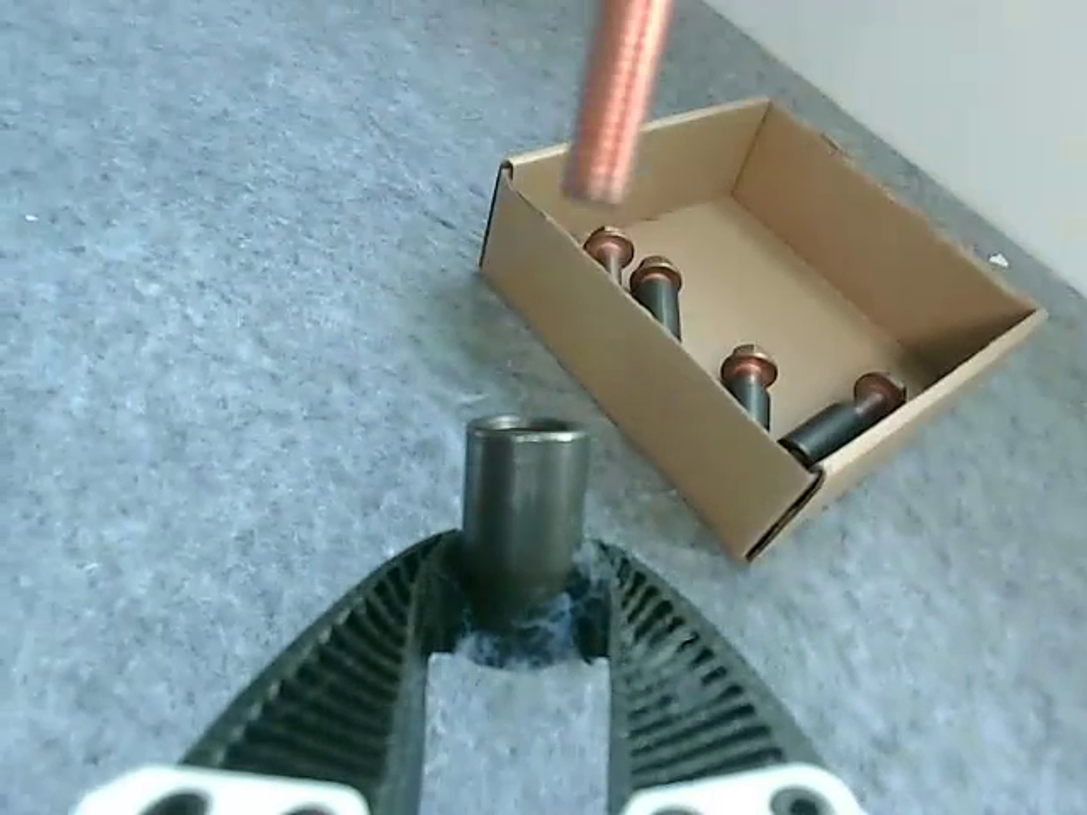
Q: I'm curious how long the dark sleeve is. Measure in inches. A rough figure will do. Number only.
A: 1
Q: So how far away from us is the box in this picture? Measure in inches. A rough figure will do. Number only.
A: 13
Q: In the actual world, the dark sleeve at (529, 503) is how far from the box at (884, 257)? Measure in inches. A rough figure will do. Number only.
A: 11
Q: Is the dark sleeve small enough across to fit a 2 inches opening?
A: yes
